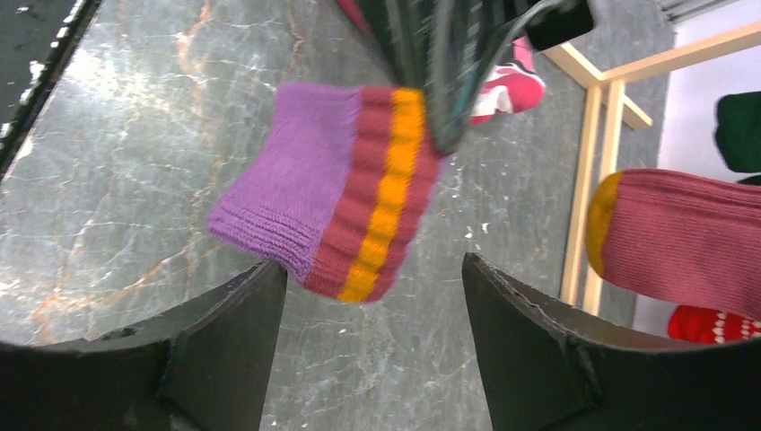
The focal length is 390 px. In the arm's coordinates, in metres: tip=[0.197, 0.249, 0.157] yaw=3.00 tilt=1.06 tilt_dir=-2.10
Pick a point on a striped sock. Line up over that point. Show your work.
Striped sock: at (323, 206)
Going straight down, the gripper lands at: (374, 260)
Offset right in the picture ≈ -0.023 m
Offset up in the picture ≈ 0.020 m
Picture right, in the arm's axes = (cos(yaw), sin(yaw)) = (cos(3.00), sin(3.00)) = (-0.990, 0.141)
Picture up, in the arm's axes = (-sin(yaw), cos(yaw)) = (-0.141, -0.990)
Move = offset right · picture right + offset up · picture up = -0.023 · (-0.990, 0.141) + 0.020 · (-0.141, -0.990) = (0.020, -0.023) m
Goal = tip + move = (0.197, 0.249) + (0.020, -0.023) = (0.217, 0.226) m
Length of the move = √(0.020² + (-0.023)²) = 0.030 m
Lined up before the move (within 0.02 m)? 0.030 ≥ 0.02, so no
